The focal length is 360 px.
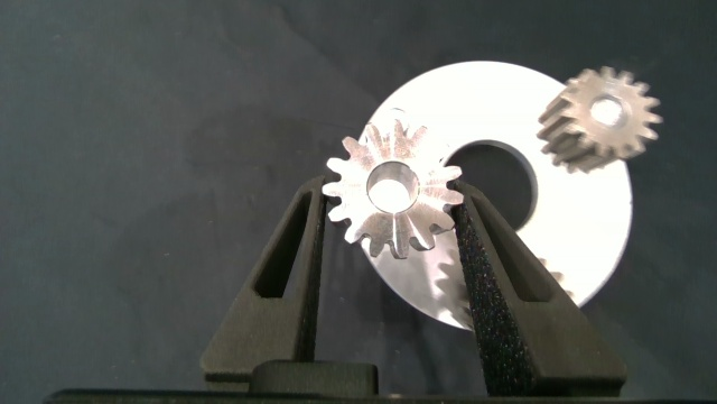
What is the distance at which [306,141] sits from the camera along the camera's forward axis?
0.197 meters

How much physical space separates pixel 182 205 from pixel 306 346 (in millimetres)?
150

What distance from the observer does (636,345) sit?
0.174 meters

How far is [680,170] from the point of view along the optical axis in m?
0.187

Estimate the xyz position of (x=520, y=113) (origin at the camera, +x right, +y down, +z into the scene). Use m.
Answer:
(0.084, -0.045, 0.187)

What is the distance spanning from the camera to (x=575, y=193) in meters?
0.179

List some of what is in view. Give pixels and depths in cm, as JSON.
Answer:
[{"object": "silvery planetary gear", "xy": [391, 192], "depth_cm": 11.4}, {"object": "white disc", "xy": [606, 229], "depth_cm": 17.6}]

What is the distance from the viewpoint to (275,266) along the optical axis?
8.7 centimetres

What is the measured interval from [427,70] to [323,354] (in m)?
0.160

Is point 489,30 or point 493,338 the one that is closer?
point 493,338

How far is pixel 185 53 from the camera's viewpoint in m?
0.210

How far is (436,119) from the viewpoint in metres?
0.189

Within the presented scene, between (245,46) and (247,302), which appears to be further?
(245,46)

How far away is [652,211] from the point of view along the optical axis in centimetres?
18.4

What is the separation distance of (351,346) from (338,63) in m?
0.151

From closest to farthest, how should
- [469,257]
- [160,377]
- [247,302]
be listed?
[247,302], [469,257], [160,377]

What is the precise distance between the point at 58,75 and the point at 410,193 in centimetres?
22.6

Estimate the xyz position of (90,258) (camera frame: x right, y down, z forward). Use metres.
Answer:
(-0.142, 0.030, 0.191)
